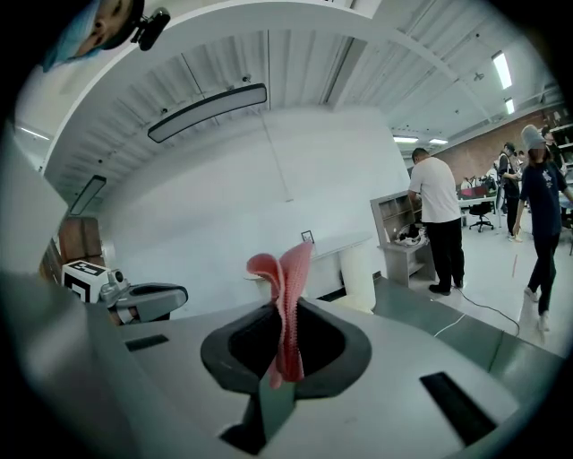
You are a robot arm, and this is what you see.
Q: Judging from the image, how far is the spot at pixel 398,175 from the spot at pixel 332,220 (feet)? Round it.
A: 5
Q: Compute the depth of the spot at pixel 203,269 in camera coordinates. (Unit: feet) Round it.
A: 5
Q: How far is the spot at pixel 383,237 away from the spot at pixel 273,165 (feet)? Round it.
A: 5
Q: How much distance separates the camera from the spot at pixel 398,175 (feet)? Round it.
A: 5
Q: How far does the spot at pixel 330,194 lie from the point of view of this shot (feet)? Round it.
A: 5
